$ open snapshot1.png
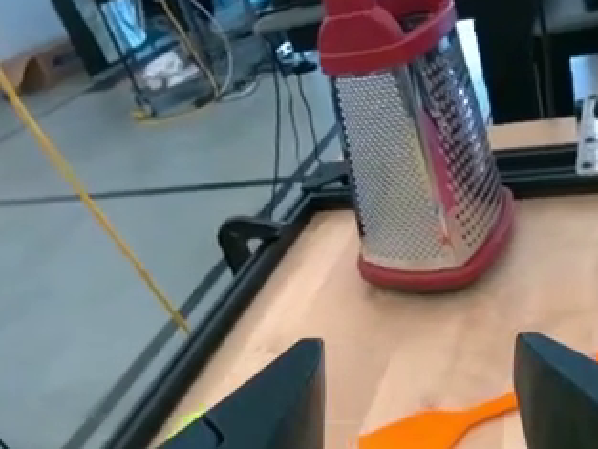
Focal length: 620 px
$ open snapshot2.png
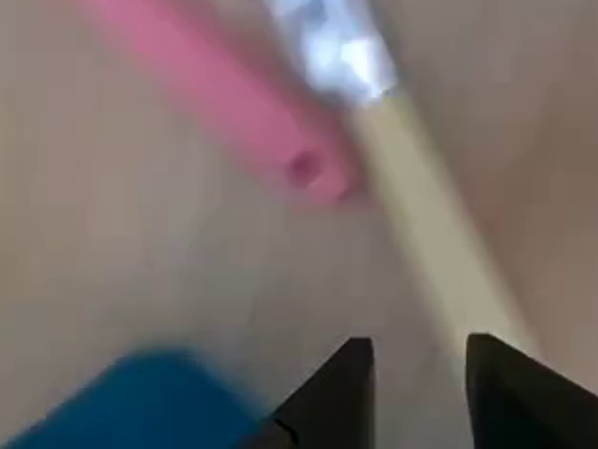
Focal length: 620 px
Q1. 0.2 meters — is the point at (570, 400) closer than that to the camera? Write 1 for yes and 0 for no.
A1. 1

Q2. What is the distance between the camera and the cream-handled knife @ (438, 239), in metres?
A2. 0.142 meters

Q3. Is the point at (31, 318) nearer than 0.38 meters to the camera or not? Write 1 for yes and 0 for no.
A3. 1

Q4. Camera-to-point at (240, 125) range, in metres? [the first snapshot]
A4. 3.960 meters

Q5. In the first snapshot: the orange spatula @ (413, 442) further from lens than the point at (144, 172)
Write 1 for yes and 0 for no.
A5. 0

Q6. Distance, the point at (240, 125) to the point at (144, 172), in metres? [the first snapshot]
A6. 0.659 meters

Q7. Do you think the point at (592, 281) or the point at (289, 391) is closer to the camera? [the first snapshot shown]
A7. the point at (289, 391)

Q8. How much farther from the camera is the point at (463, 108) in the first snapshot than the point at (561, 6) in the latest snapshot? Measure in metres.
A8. 0.351 meters

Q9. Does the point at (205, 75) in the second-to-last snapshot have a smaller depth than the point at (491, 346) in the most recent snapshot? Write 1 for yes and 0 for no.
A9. 0

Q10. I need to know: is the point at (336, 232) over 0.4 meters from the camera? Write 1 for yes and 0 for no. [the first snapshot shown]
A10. 1

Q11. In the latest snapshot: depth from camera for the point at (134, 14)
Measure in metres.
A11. 0.137 meters

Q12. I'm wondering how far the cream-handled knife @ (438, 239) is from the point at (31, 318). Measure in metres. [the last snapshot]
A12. 0.117 meters

